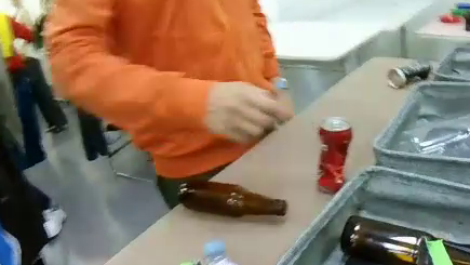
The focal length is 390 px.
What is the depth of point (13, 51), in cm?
262.9
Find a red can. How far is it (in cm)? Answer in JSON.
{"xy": [335, 130], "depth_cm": 60.4}
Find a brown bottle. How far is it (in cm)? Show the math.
Pixel: (201, 195)
Opposite edges: (230, 215), (235, 185)
Size in the image = sqrt((235 - 230)^2 + (215 - 185)^2) = 30 px
Real size ≈ 4.9 cm
Distance = focal length * real size / size in the image = 390 * 4.9 / 30 = 63.7 cm
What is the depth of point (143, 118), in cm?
58.1
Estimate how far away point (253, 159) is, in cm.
80.4
